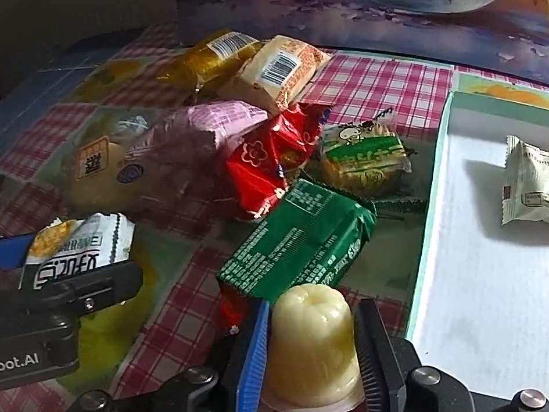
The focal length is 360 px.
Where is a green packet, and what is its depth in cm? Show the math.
Position in the image: (301, 251)
Edges: (264, 217), (340, 280)
Size in pixels = √((340 − 264)² + (280 − 217)²) = 99 px
Physical size ≈ 4.7 cm
Depth = focal length × physical size ÷ size in pixels = 360 × 4.7 ÷ 99 = 17.1 cm
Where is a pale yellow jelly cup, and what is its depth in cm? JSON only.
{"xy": [311, 344], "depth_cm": 10.9}
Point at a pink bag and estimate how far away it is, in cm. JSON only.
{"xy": [197, 130], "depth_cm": 18.6}
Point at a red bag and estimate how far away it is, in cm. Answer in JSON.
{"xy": [272, 163], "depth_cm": 17.8}
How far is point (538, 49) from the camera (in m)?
0.27
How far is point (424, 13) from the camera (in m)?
0.30
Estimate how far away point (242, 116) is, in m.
0.24
